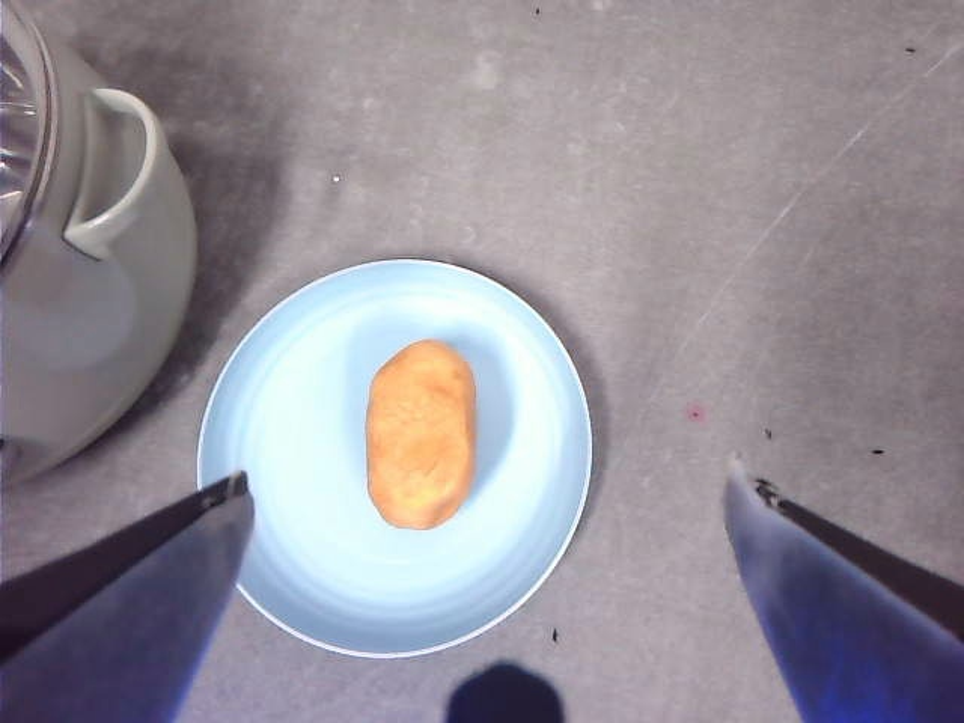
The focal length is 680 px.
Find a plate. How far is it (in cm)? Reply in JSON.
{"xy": [353, 583], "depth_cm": 34.2}
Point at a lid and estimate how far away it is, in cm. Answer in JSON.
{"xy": [24, 79], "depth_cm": 30.0}
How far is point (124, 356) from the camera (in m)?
0.33
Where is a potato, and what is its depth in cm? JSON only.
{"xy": [419, 428], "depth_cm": 31.1}
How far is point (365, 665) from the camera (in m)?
0.34
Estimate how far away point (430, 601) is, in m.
0.34
